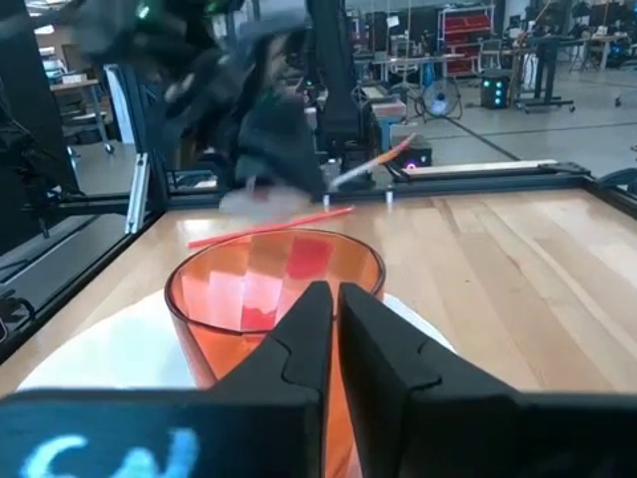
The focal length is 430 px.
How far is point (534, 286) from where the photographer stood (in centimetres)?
45.5

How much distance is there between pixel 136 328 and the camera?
421 mm

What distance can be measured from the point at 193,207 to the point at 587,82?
15.885ft

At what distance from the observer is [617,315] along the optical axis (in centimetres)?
40.1

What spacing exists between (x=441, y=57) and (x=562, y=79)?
1.229m

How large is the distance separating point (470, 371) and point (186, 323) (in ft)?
0.352

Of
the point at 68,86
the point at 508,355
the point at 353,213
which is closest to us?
the point at 508,355

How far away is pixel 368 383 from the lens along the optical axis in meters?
0.080

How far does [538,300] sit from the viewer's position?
0.432 m

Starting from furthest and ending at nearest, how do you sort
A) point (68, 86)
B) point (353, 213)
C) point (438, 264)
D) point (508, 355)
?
point (68, 86) → point (353, 213) → point (438, 264) → point (508, 355)

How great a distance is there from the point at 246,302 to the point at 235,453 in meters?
0.168

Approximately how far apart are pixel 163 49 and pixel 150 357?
26.1 centimetres

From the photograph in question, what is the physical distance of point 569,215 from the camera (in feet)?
2.037

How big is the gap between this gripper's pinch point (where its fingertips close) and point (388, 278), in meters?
0.392

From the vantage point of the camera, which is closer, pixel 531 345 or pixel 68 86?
pixel 531 345

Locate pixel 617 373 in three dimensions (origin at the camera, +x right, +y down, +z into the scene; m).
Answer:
(0.224, 0.101, 0.333)

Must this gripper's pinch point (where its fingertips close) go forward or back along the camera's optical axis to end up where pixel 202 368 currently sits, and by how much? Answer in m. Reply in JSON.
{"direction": "forward", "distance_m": 0.038}

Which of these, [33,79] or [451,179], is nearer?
[451,179]

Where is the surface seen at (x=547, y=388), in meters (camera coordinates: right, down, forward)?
(0.168, 0.110, 0.325)

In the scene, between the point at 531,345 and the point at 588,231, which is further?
the point at 588,231

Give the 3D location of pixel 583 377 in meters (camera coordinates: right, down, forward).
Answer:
(0.198, 0.104, 0.332)

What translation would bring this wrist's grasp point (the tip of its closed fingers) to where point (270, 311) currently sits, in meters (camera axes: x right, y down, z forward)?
(-0.026, 0.015, 0.089)

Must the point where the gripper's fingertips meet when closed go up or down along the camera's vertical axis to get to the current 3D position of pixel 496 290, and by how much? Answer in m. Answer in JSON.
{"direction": "down", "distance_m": 0.035}

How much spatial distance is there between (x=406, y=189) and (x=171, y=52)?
50.1 centimetres

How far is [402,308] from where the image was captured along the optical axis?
430 mm

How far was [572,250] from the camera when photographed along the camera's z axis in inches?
20.62

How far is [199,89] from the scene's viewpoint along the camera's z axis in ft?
1.044
